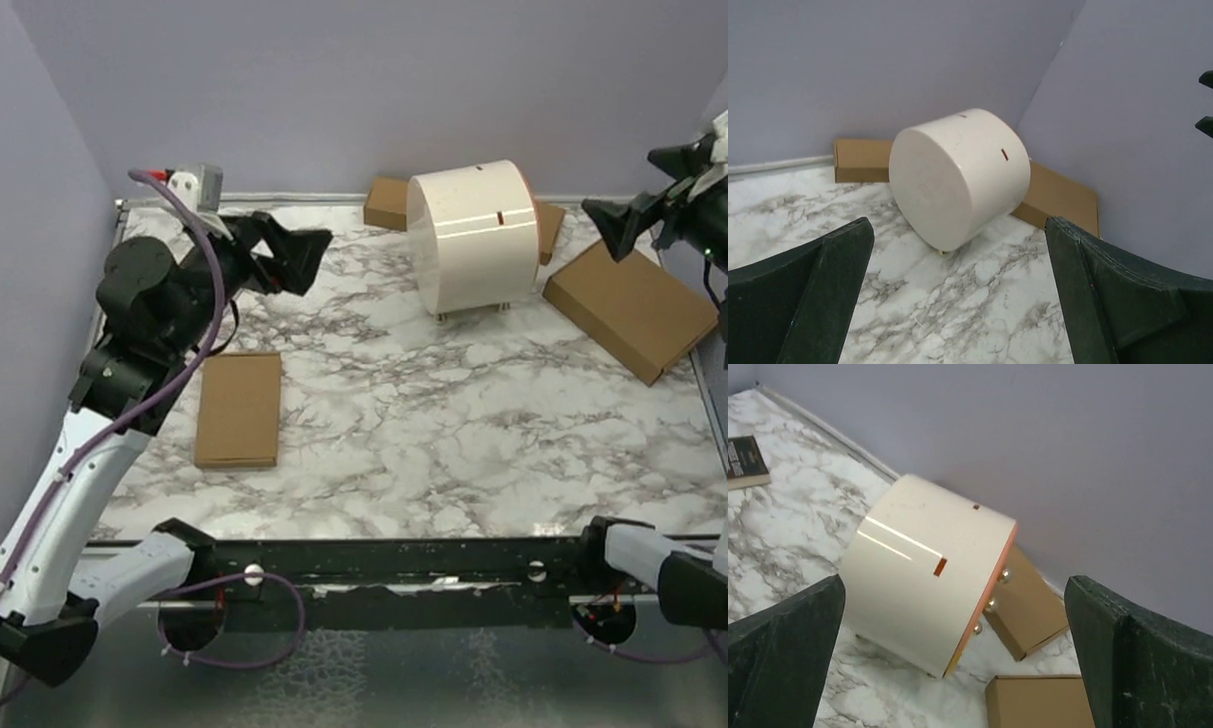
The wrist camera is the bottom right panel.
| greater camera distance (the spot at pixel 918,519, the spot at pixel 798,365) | the spot at pixel 798,365 |
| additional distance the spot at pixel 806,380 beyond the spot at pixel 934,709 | 27.9 cm |
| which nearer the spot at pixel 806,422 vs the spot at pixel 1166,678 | the spot at pixel 1166,678 |
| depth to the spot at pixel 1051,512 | 68.2 cm |
